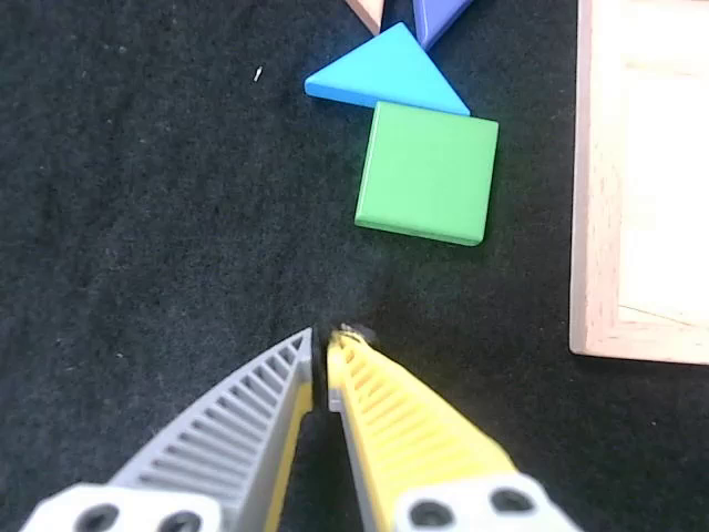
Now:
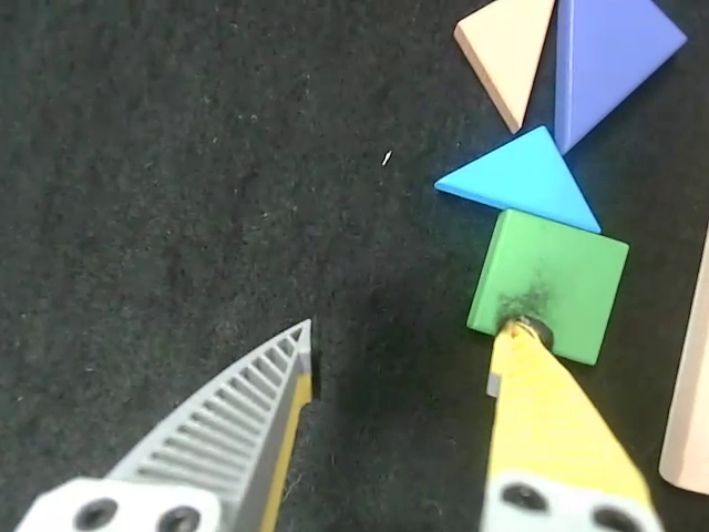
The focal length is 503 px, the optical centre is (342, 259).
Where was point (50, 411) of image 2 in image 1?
out of view
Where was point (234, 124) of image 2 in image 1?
[102, 57]
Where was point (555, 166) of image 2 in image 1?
[418, 58]
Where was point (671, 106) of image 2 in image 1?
[523, 1]
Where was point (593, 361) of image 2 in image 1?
[480, 237]
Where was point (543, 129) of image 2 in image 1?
[401, 25]
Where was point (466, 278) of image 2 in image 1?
[351, 180]
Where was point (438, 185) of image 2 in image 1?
[308, 87]
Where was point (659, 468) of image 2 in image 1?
[569, 343]
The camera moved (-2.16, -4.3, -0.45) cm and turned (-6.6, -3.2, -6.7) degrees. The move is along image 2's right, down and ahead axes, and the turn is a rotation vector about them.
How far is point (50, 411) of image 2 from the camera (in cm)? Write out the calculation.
In image 1: out of view, so can't triangulate
Depth ≈ 14.6 cm
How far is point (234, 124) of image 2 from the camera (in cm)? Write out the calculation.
In image 1: (102, 57)
Lens distortion: small
Corrected for the turn = (102, 57) rotated by (6.6, 3.2, 6.7) degrees = (152, -34)
Disparity in y = -34 - 124 = -158 px
Pixels from centre = -34 - 259 = -293 px
Depth = (focal length · move down - pixels from centre · move ahead) / disparity = (503 · (-4.3) - (-293) · (-0.45)) / (-158) = (-2162.9 - 131.85) / (-158) = -2294.75 / (-158) = 14.5 cm
